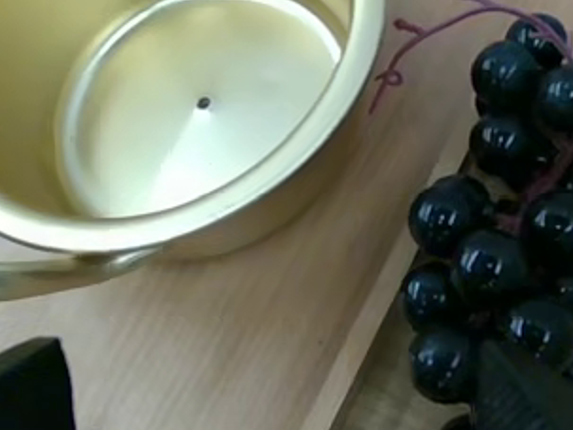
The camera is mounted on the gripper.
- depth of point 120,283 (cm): 29.1
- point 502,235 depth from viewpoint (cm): 19.0
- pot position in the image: 0,53
